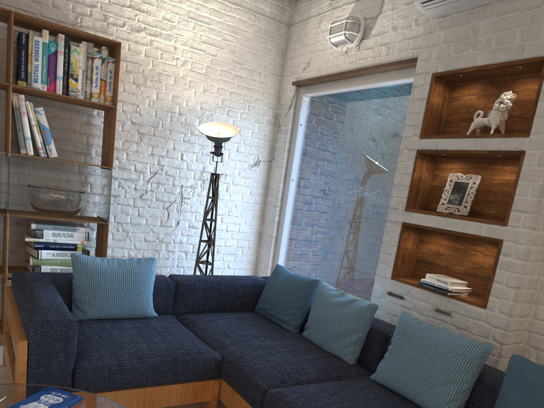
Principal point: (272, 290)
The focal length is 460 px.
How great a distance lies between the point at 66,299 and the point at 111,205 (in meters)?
1.25

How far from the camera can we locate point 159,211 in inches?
160

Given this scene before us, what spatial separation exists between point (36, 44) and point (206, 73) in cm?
139

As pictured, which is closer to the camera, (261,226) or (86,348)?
(86,348)

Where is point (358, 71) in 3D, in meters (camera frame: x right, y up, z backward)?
(0.65, 1.62, -3.45)

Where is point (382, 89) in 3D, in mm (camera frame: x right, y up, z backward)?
(818, 1490, -3437)

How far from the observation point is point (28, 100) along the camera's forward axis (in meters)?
3.35

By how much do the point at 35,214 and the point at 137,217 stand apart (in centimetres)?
85

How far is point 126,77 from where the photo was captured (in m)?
3.65

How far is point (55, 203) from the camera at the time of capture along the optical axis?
3.26m

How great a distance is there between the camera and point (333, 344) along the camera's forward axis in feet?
9.19

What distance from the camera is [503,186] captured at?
2.55 m

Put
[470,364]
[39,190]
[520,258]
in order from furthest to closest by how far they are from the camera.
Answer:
[39,190]
[520,258]
[470,364]

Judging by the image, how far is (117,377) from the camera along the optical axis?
2.33 metres

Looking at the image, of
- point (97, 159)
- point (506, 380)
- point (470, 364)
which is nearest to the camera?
point (506, 380)

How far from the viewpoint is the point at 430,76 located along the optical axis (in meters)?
2.75

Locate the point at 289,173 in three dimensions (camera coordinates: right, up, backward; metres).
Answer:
(0.16, 1.09, -4.32)

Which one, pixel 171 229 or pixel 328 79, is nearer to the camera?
pixel 328 79

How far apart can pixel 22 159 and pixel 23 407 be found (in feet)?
7.85

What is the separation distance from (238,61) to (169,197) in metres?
1.35

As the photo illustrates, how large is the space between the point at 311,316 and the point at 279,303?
33 centimetres

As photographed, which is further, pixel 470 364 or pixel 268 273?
pixel 268 273

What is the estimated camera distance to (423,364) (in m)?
2.24
